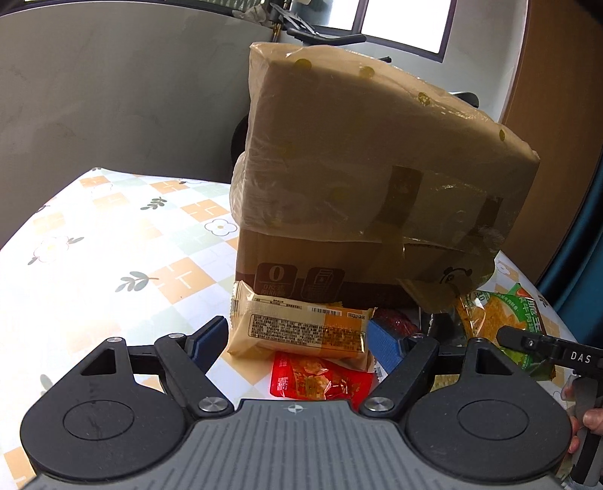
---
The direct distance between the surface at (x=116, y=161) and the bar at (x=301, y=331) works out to 1154 mm.
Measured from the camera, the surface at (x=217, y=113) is 1302 mm away.
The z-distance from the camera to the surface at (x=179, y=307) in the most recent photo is 252 mm.
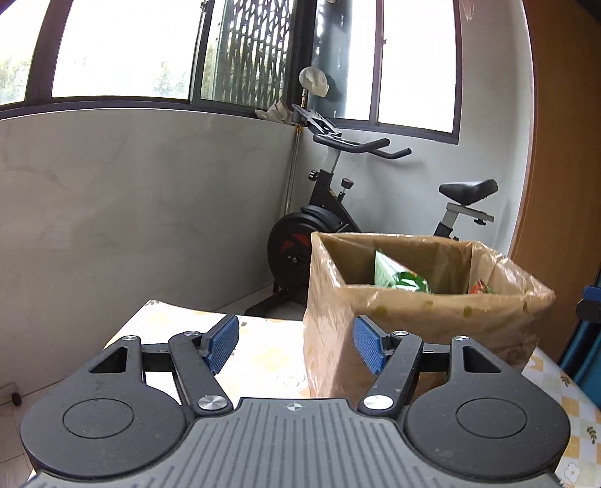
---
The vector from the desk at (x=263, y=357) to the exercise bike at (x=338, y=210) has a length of 953 mm.
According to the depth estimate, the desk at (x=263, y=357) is 463 mm from the camera.
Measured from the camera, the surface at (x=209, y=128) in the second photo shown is 1145 mm away.
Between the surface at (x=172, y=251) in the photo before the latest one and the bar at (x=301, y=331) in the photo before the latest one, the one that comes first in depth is the bar at (x=301, y=331) in the photo before the latest one.
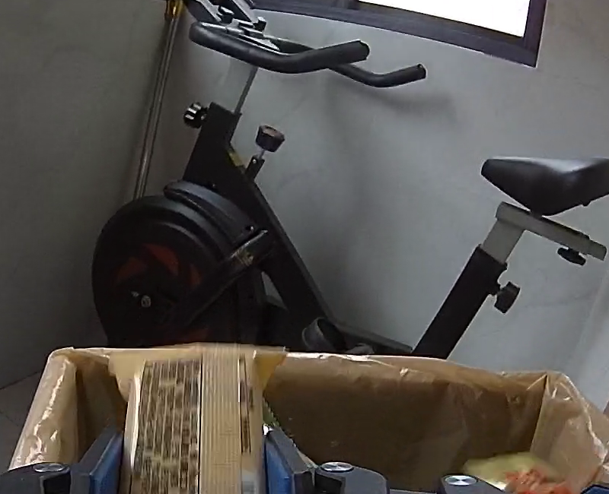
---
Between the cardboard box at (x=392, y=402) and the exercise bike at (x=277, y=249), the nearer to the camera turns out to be the cardboard box.
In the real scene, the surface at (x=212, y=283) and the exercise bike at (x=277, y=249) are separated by 155 mm, point to point.
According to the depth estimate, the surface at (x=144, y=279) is 1312 mm from the camera.
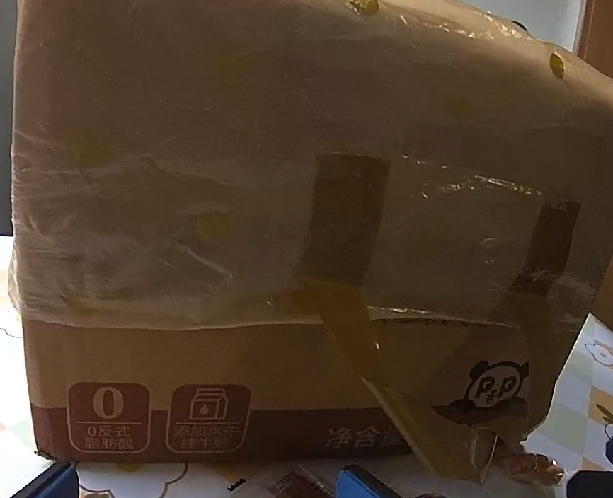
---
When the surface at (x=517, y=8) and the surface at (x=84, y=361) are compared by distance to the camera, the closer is the surface at (x=84, y=361).
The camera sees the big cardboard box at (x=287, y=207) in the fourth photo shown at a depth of 201 mm.
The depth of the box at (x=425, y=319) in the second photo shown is 200 mm.
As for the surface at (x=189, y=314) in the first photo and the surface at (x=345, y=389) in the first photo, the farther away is the surface at (x=189, y=314) in the first photo.
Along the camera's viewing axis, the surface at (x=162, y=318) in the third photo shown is 1304 mm out.
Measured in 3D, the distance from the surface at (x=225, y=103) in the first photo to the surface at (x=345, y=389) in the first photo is 1489 mm.
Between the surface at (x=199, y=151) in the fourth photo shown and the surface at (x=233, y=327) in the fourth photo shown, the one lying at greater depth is the surface at (x=233, y=327) in the fourth photo shown.
